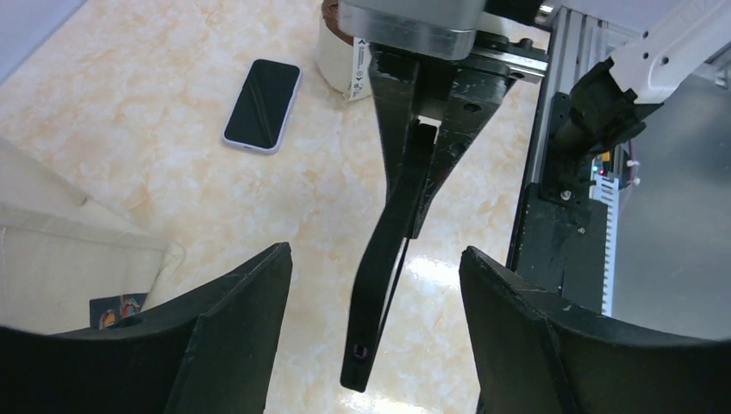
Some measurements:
(1) The phone: still ahead of the fingertips after they advance 6.9 inches in the direction they face?
(1) No (2) Yes
Solution: (2)
(2) What's the left-right separation from the fingertips to the phone?
(1) left: 6 inches (2) right: 6 inches
Solution: (1)
